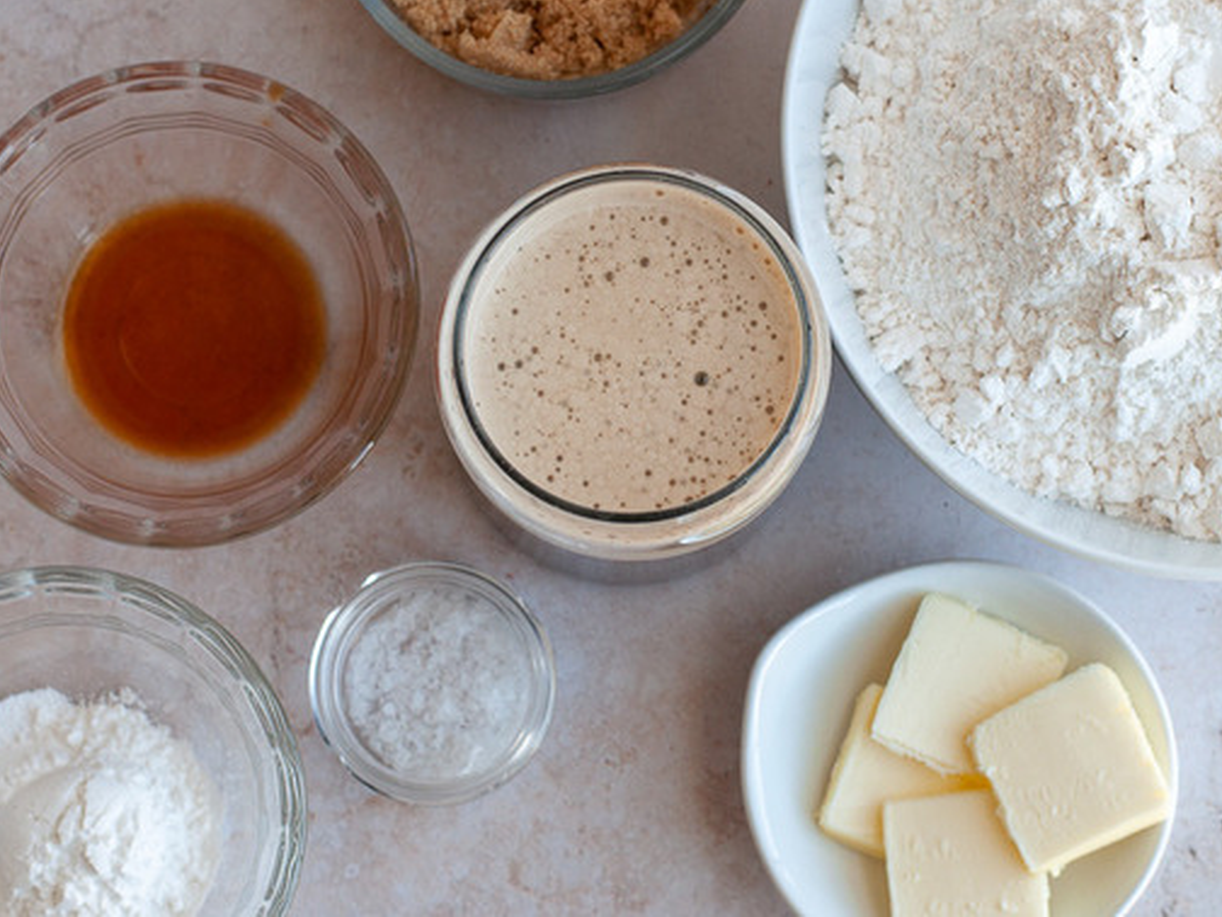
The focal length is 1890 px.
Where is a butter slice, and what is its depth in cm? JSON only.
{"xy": [1072, 767], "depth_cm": 41.5}
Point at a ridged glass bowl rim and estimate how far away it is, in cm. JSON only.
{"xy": [153, 508], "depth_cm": 42.0}
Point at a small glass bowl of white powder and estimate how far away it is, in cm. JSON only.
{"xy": [432, 682], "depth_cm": 44.0}
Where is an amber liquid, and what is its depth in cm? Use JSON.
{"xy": [192, 328], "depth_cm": 43.5}
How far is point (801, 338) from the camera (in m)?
0.402
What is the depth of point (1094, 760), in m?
0.416
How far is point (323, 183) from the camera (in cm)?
43.5
